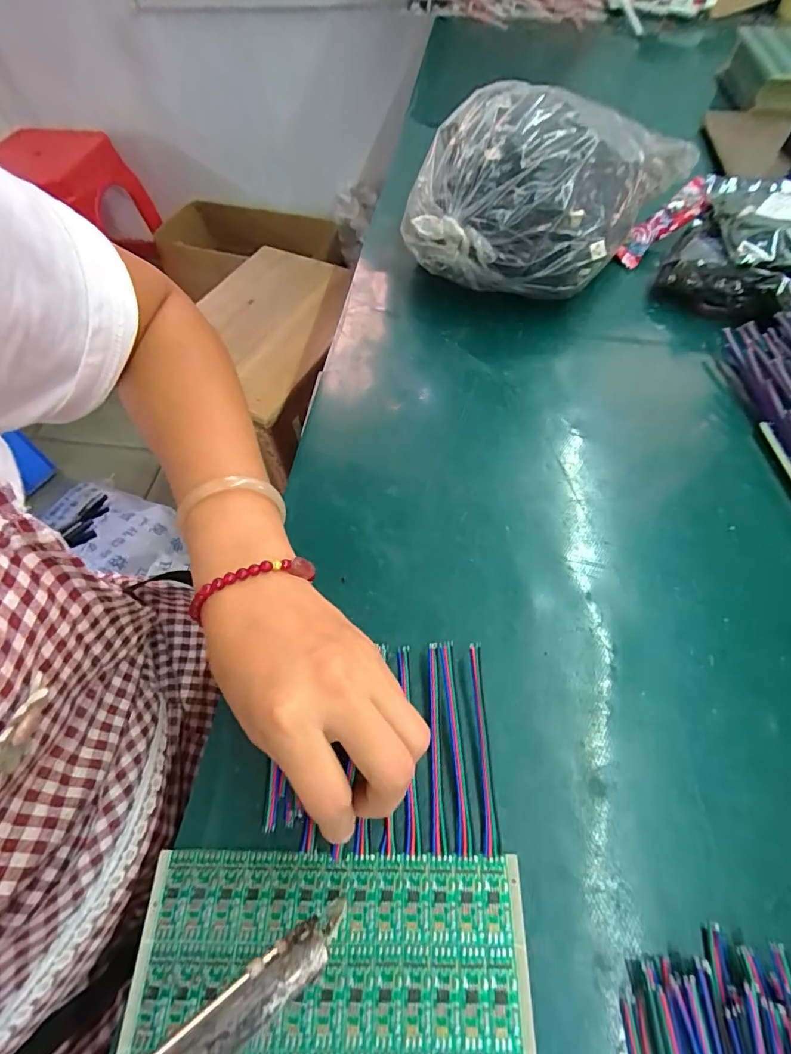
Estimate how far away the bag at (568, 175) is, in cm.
40.9
